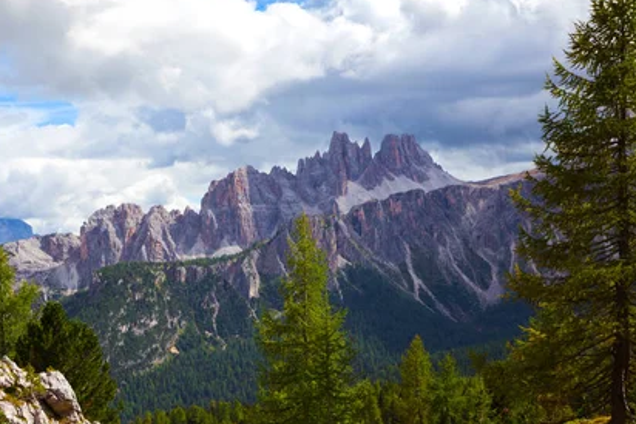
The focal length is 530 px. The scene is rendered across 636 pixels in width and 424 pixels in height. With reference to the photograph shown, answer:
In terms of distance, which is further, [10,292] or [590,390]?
[10,292]

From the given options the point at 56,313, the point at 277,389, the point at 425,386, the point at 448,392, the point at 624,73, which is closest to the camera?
the point at 624,73

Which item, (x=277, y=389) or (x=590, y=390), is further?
(x=277, y=389)

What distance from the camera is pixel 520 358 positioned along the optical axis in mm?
23760

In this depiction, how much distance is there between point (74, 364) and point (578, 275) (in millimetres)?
39397

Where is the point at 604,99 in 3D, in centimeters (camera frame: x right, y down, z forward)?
(1096, -432, 2158)

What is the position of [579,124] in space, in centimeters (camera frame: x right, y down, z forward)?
(1024, -345, 2197)

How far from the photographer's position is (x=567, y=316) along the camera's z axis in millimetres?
22436

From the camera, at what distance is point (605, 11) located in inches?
871

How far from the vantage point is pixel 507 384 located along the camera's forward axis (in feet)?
78.8

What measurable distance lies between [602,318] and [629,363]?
2117 mm

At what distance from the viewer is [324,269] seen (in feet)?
103

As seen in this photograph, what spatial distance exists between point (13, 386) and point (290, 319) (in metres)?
19.1

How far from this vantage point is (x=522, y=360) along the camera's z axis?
2375 centimetres

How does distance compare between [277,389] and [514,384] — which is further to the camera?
[277,389]

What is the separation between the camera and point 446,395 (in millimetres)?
50556

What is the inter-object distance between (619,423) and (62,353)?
39.5 metres

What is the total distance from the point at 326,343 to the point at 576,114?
54.1 feet

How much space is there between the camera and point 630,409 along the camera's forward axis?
987 inches

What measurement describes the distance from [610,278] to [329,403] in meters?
15.5

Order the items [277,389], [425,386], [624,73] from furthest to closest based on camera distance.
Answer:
1. [425,386]
2. [277,389]
3. [624,73]

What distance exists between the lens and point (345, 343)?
2961cm

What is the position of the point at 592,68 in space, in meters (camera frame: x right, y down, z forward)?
(10.93, -5.75, 22.48)
